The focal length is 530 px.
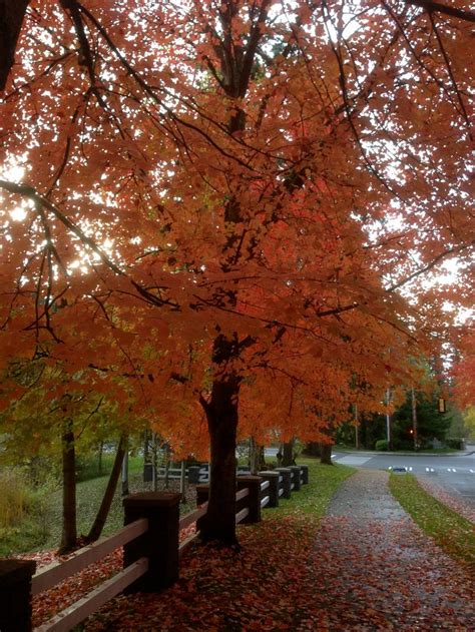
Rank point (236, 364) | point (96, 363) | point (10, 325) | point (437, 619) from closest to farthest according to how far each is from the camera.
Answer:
point (10, 325) → point (96, 363) → point (437, 619) → point (236, 364)

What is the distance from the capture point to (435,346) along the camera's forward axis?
25.3 feet

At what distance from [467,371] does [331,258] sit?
10821mm

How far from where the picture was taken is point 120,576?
4.88m

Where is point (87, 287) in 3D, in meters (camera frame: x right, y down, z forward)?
(-0.89, -0.17, 3.13)

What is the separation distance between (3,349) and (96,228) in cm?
468

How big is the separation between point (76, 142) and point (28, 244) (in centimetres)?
107

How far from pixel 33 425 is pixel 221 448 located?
9.89 feet

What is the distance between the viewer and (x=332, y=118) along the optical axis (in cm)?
573

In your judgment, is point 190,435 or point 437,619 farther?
point 190,435

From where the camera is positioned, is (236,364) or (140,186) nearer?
(140,186)

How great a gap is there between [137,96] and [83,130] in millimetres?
607

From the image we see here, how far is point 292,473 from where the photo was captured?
18844mm

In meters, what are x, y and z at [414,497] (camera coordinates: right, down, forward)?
(5.92, 6.07, 17.64)

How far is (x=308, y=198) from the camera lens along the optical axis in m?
6.08

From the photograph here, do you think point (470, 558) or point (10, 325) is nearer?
point (10, 325)

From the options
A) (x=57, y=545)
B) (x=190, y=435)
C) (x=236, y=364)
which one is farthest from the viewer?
(x=57, y=545)

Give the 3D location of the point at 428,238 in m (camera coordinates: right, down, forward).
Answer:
(2.73, -1.10, 7.54)

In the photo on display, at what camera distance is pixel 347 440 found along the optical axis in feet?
190

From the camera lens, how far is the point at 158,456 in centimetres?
2472

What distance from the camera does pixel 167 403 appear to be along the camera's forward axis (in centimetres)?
634

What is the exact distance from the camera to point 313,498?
1678 cm

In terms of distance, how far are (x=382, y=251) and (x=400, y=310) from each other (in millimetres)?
4323
